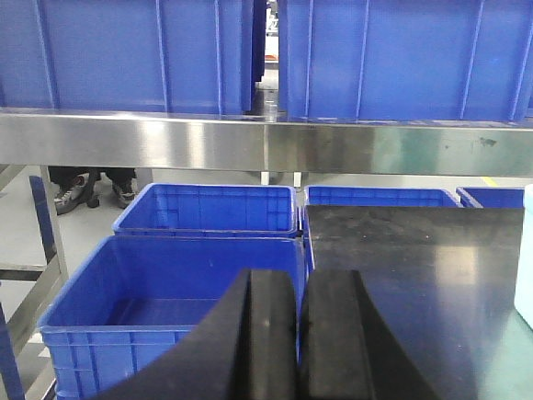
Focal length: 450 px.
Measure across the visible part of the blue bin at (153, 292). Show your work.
True size ≈ 51.9 cm
Opposite edges: (45, 341), (274, 239)
Size in pixels = √((274 - 45)² + (341 - 239)²) = 251 px
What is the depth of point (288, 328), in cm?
9.8
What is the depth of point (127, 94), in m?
0.56
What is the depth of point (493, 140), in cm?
52.9
